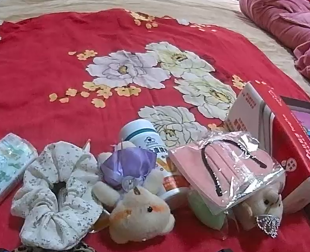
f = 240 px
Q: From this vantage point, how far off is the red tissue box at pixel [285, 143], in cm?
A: 27.4 centimetres
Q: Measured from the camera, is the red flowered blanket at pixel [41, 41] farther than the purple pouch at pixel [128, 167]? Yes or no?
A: yes
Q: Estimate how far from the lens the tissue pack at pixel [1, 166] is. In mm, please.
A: 225 millimetres
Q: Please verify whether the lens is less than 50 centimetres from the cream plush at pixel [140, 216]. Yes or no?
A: yes
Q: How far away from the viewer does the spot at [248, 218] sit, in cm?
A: 22.9 centimetres
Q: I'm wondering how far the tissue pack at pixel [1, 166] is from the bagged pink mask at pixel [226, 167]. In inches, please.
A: 9.4 inches
